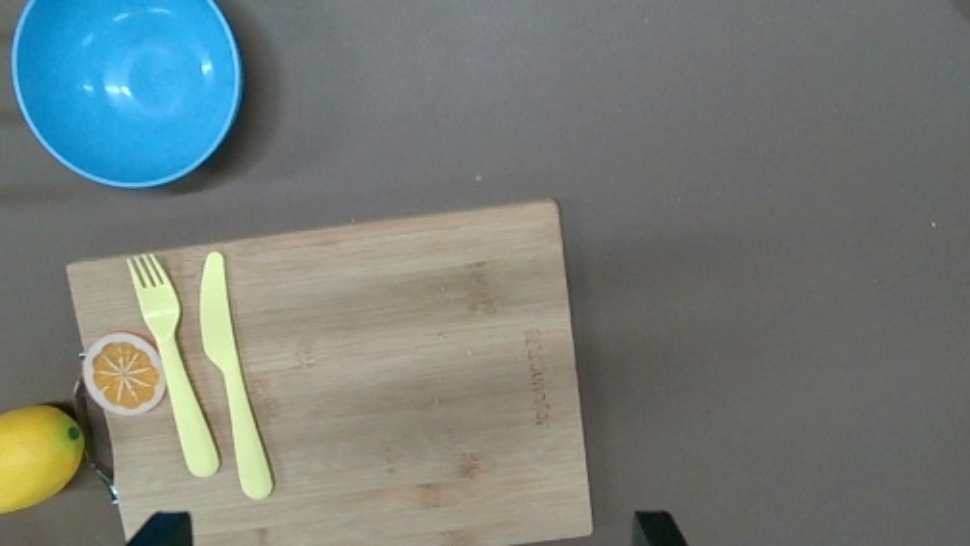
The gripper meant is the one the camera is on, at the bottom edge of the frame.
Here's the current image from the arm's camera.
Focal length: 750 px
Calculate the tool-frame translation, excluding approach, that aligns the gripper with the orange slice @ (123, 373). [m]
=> Left 0.219m; down 0.054m
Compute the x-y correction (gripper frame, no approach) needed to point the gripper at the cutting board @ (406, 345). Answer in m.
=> Left 0.027m; down 0.033m
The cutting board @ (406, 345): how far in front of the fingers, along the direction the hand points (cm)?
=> 33.6cm
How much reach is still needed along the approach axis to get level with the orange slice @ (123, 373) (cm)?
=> 33.5cm
